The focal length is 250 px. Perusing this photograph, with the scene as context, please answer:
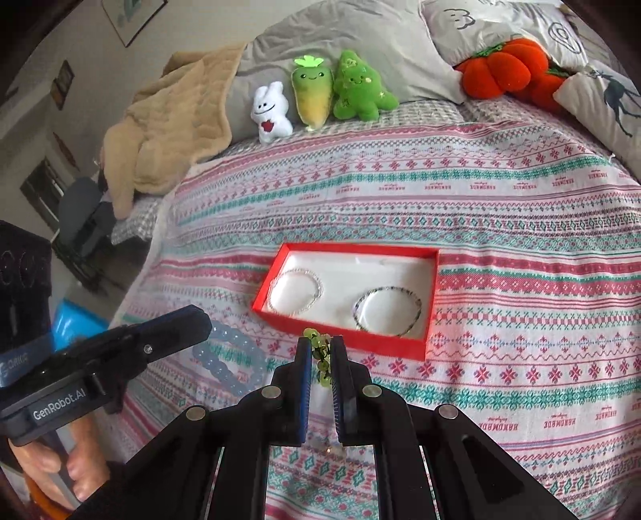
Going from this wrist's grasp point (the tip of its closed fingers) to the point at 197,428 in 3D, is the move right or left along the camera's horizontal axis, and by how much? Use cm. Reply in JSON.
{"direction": "left", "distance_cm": 3.8}

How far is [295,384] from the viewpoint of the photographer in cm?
8.5

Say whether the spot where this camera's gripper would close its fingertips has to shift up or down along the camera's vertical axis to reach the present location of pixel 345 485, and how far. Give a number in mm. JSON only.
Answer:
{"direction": "down", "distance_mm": 142}

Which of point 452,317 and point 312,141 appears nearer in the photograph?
point 452,317

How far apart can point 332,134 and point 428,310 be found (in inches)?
16.74

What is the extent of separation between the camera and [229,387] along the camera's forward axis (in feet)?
0.882

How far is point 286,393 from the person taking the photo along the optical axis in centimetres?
8.1

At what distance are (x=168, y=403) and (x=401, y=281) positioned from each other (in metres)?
0.349

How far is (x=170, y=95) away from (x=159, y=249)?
0.713 m

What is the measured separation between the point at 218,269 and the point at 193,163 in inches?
18.60

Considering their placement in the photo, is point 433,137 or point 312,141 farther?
point 312,141

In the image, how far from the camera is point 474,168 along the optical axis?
0.295 m

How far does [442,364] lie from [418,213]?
20.4cm

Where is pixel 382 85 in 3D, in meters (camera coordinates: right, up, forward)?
(0.162, 0.517, 0.486)

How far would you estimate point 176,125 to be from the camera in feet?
2.287

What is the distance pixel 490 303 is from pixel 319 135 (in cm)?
46.1

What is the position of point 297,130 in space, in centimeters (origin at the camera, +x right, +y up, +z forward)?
(-6.6, 41.8, 59.1)

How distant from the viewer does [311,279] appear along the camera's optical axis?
0.270 metres

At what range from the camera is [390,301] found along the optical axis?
225 millimetres

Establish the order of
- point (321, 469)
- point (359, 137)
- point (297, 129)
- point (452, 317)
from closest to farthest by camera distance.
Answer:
1. point (321, 469)
2. point (452, 317)
3. point (359, 137)
4. point (297, 129)

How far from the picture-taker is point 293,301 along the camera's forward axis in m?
0.262

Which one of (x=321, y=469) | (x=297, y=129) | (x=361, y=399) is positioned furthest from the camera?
(x=297, y=129)

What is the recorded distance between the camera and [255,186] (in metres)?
0.477

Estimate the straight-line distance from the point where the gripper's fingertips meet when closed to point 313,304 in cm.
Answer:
12.5

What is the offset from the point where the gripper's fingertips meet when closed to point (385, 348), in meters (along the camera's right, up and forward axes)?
(0.056, -0.024, 0.083)

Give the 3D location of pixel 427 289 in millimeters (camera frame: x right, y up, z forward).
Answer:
(96, -8, 210)

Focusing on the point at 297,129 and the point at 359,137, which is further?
the point at 297,129
